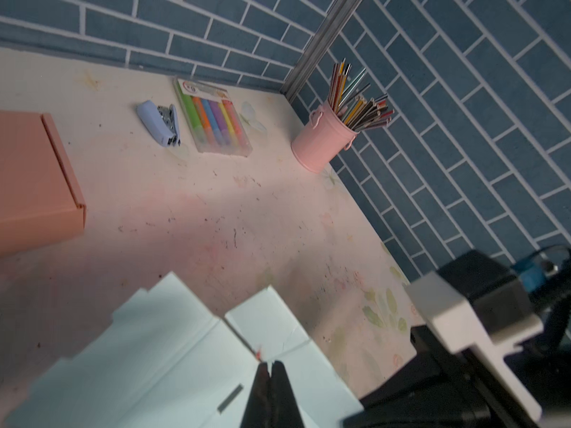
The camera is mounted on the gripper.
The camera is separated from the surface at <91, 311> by 19.7 cm.
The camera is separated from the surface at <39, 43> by 32.0 cm.
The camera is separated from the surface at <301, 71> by 68.9 cm.
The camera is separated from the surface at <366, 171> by 66.5 cm.
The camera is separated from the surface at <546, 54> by 45.3 cm.
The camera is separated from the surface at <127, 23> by 36.6 cm.
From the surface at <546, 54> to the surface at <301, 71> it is 46.7 cm.
